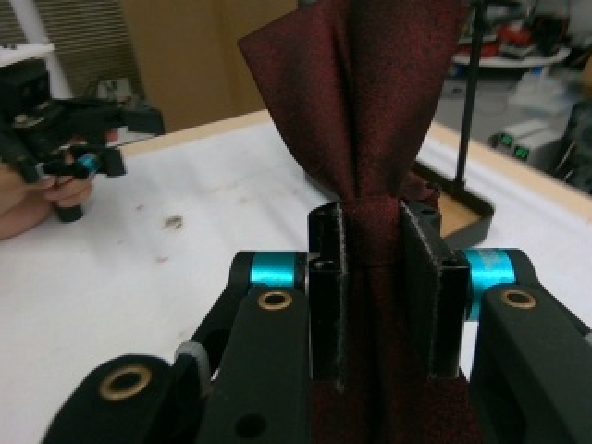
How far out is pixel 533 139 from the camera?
1523mm

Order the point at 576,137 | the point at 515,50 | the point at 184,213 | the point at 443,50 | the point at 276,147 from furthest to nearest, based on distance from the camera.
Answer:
1. the point at 515,50
2. the point at 576,137
3. the point at 276,147
4. the point at 184,213
5. the point at 443,50

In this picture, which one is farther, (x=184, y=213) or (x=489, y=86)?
(x=489, y=86)

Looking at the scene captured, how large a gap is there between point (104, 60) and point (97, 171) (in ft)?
7.585

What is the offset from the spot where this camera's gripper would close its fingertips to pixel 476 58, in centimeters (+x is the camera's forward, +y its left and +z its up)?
(19.6, -12.5, 13.9)

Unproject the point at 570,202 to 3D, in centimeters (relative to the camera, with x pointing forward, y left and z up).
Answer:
(39.9, -29.0, 2.0)

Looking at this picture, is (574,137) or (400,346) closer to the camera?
(400,346)

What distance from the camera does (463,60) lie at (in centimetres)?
262.9

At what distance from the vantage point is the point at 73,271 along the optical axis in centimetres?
36.6

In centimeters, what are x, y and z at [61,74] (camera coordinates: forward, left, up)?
(182.7, 101.5, 64.2)

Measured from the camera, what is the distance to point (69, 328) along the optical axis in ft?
1.028

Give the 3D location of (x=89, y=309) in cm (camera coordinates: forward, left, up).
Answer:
(32.6, 16.0, -6.9)

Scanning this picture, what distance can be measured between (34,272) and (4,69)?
16.9 centimetres

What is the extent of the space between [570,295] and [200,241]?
31.6cm

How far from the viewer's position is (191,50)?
1737mm

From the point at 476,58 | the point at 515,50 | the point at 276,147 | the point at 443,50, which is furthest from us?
the point at 515,50

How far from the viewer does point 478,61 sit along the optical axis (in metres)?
0.308

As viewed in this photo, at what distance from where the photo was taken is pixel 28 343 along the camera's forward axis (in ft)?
1.002

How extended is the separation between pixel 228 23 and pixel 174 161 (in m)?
1.463

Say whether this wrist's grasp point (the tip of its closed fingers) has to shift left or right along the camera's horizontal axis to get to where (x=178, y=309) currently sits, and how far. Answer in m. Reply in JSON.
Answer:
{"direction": "left", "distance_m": 0.108}

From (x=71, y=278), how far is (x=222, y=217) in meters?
0.141

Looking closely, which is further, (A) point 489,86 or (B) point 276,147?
(A) point 489,86

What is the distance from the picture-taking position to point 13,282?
362mm

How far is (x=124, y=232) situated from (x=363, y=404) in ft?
1.184

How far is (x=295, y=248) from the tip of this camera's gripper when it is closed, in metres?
0.253

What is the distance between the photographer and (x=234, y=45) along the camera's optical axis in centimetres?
180.5

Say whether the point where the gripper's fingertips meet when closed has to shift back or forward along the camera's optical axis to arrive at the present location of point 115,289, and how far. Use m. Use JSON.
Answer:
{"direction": "forward", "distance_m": 0.232}
